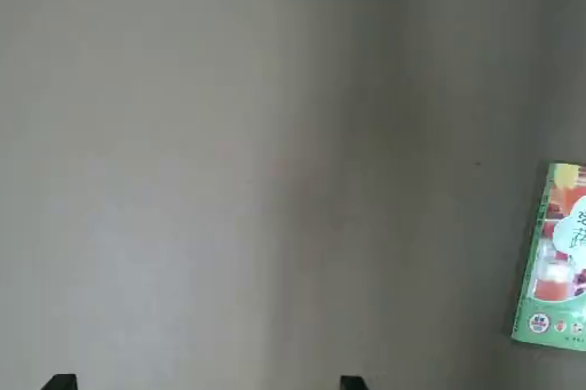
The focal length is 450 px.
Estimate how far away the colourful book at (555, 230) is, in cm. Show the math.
Actual span ≈ 24.6 cm
Edge pixels: (555, 162), (555, 347)
Span in pixels = 347 − 162 = 185 px
Depth = focal length × actual span ÷ span in pixels = 450 × 24.6 ÷ 185 = 59.8 cm
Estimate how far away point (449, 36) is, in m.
0.558
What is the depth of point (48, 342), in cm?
59.9
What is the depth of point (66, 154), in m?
0.570
